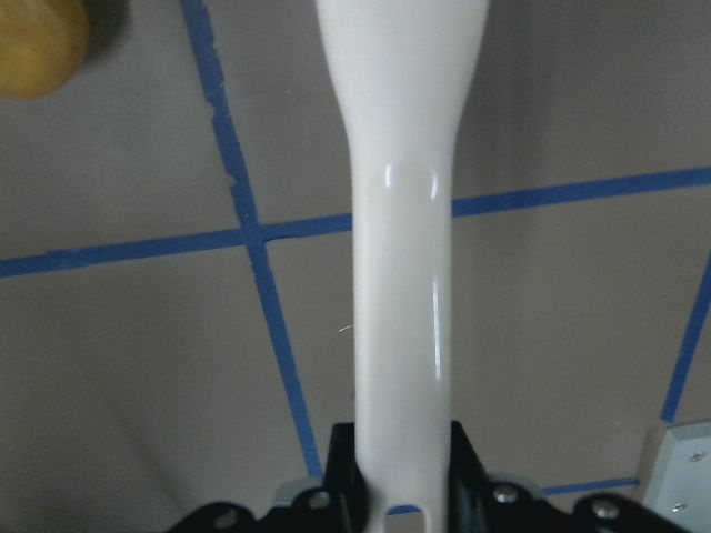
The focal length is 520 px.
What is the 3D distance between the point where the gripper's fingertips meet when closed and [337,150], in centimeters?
13.9

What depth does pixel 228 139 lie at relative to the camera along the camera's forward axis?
0.764 ft

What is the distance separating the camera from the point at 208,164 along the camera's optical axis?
239mm

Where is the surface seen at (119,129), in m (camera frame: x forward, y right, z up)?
(0.228, -0.105, 0.062)

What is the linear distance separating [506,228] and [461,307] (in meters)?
0.053

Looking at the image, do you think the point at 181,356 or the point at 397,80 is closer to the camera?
the point at 397,80

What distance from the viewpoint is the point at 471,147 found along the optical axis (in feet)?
0.792

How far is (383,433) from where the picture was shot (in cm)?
12.2

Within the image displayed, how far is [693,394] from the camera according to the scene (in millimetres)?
343

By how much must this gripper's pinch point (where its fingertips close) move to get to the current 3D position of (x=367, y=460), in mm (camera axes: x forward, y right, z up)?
(-36, -10, 12)

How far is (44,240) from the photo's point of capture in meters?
0.255

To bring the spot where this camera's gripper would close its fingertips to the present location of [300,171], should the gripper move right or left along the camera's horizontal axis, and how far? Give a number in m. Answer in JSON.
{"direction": "left", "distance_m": 0.039}

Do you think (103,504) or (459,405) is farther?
(103,504)

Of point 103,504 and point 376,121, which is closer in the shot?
point 376,121

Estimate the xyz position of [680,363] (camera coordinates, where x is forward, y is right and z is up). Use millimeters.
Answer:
(326, 205, -60)

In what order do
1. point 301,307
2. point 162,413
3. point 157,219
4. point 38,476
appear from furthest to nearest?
point 38,476 > point 162,413 > point 301,307 > point 157,219

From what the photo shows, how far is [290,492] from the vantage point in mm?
368

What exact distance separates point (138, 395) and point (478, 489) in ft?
0.842

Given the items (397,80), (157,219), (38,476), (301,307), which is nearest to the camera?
(397,80)

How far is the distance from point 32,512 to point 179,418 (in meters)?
0.154

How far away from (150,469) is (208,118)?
0.251 metres

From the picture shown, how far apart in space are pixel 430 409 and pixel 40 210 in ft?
0.718

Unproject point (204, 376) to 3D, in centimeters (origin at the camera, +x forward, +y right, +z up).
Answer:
(31.0, -9.1, -6.5)

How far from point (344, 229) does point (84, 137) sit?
12.6 centimetres

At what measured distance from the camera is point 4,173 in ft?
0.774

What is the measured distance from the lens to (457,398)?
0.331 metres

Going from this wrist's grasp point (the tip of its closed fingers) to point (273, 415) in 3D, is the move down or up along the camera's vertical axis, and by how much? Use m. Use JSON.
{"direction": "down", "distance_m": 0.037}
